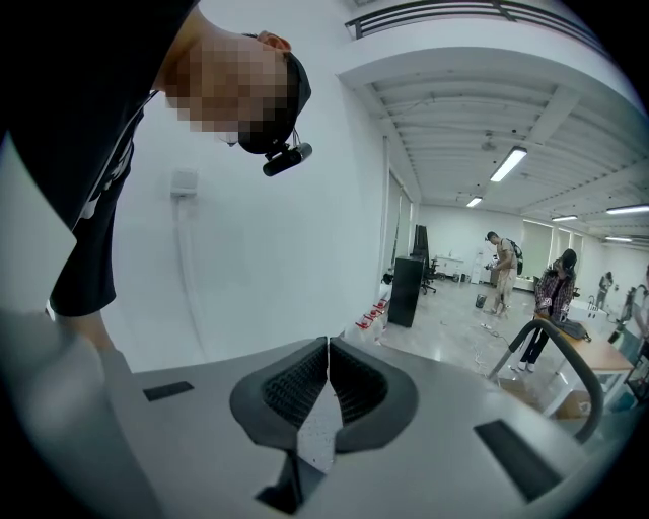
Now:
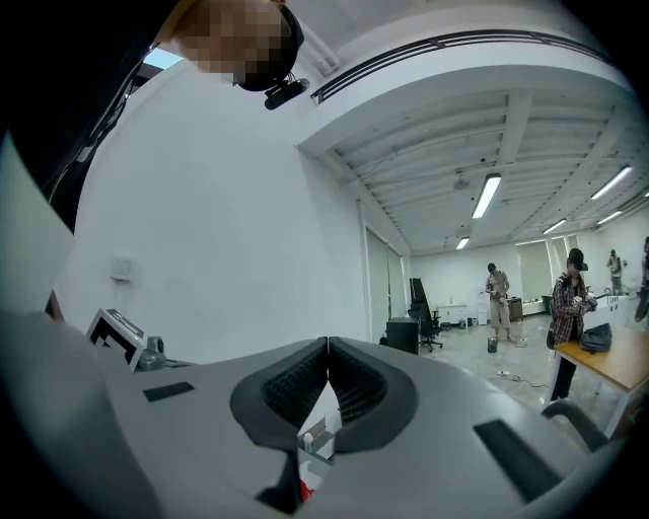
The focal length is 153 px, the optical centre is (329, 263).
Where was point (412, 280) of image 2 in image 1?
[418, 226]
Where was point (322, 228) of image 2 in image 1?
[356, 161]
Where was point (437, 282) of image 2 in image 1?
[441, 233]
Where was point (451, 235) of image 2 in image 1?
[465, 191]
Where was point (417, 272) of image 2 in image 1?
[423, 219]
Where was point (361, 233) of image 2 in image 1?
[385, 173]
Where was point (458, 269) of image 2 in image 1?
[464, 225]
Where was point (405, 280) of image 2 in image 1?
[411, 225]
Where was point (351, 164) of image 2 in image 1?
[384, 100]
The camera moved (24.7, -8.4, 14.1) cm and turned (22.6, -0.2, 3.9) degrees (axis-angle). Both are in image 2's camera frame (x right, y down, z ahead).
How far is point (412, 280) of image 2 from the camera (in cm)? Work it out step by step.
In image 1: (418, 226)
Lens distortion: too large to triangulate
Depth by eye ≈ 454.3 cm
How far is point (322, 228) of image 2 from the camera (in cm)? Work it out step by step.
In image 1: (356, 161)
Lens distortion: too large to triangulate
Depth by eye ≈ 125.1 cm
